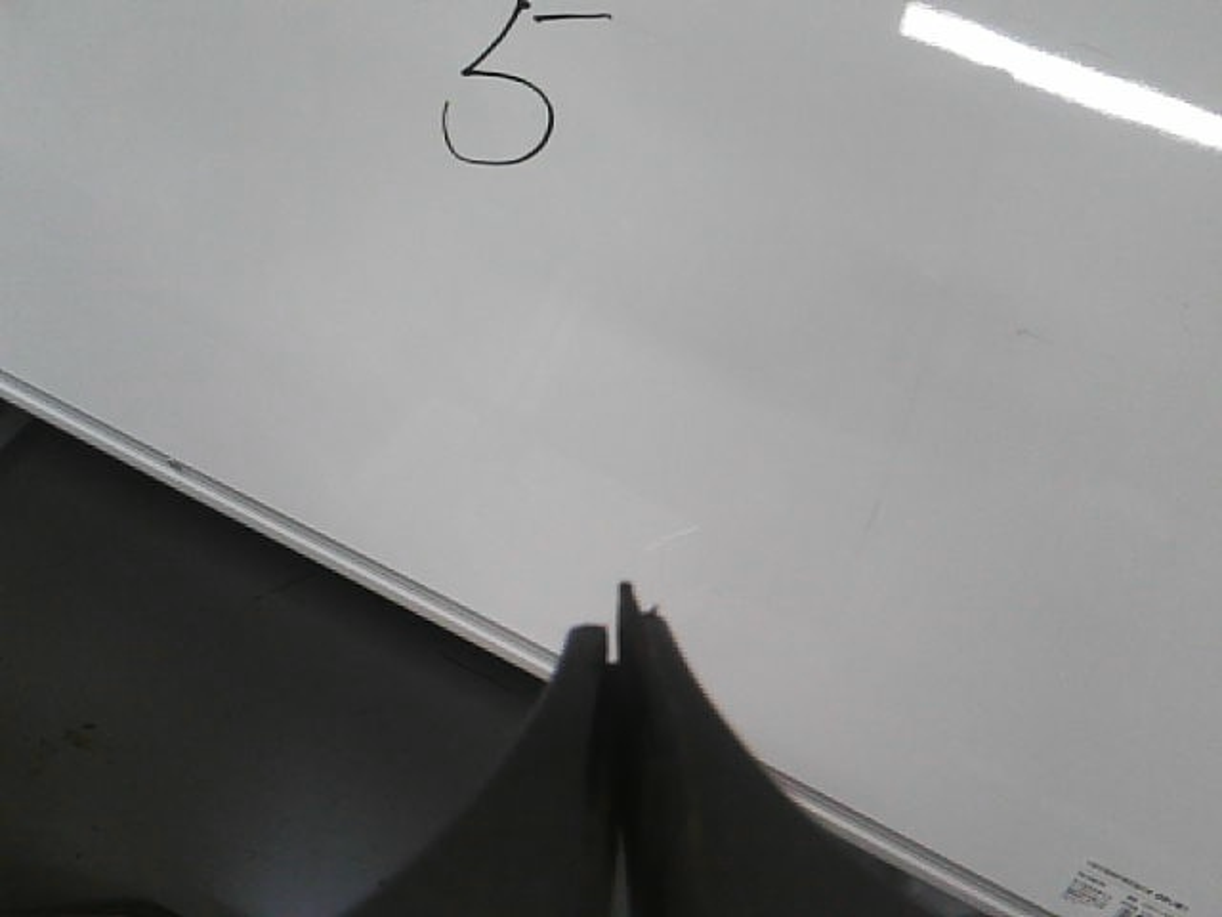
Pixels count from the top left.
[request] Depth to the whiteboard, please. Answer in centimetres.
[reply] 38.8
